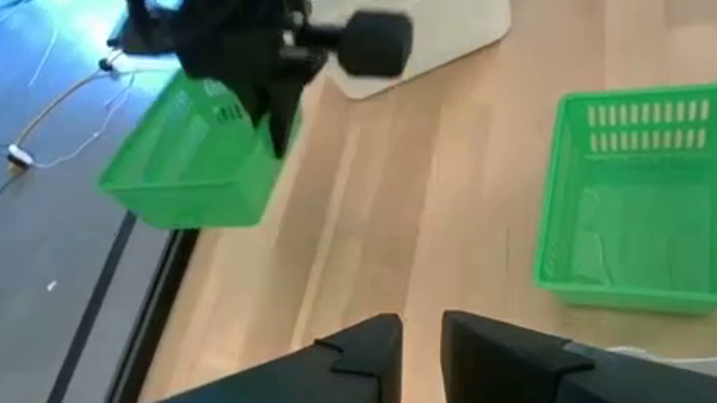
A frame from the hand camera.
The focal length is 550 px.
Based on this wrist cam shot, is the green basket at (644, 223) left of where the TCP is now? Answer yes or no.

No.

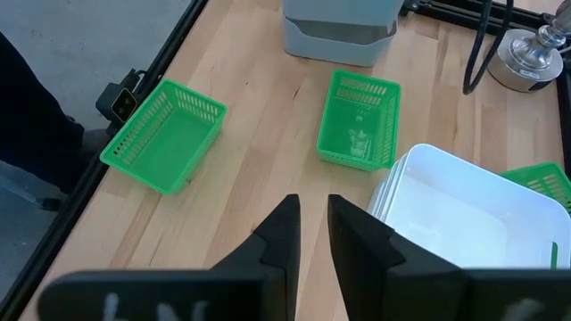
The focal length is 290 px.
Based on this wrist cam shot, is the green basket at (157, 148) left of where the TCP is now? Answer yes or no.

Yes.

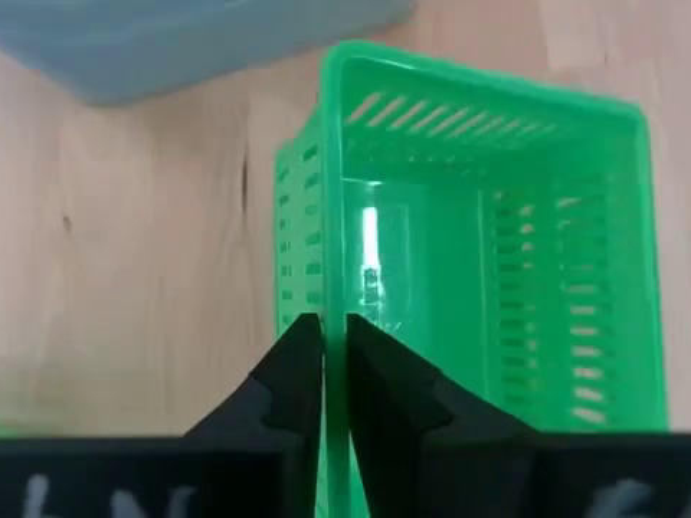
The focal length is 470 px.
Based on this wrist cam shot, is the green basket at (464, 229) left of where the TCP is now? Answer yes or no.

No.

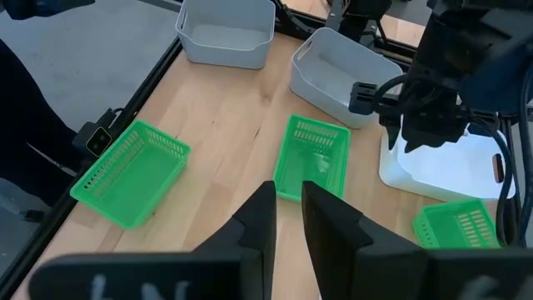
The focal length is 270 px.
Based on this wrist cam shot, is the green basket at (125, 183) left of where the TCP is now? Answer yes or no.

Yes.

